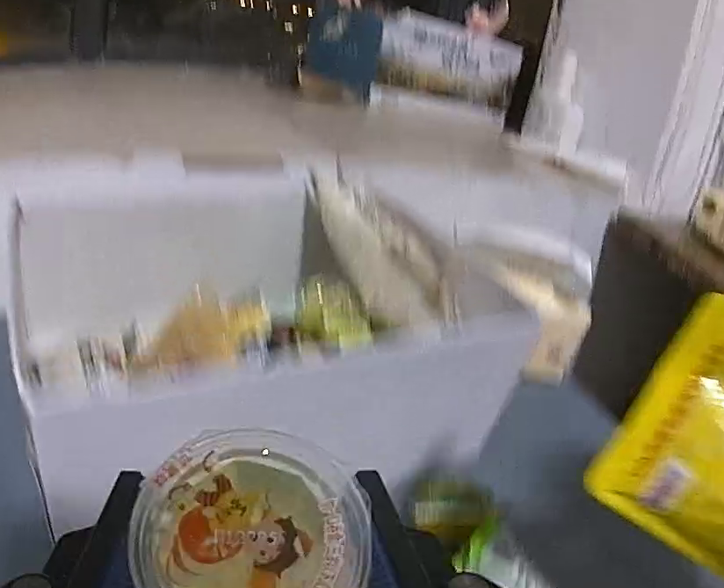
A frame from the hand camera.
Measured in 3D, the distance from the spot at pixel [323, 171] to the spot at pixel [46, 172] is 0.233 meters.
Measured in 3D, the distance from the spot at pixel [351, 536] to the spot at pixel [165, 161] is 0.359 meters.
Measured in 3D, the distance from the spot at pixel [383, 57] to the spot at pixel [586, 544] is 0.694 meters.
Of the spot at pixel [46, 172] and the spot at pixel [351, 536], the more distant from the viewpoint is the spot at pixel [46, 172].
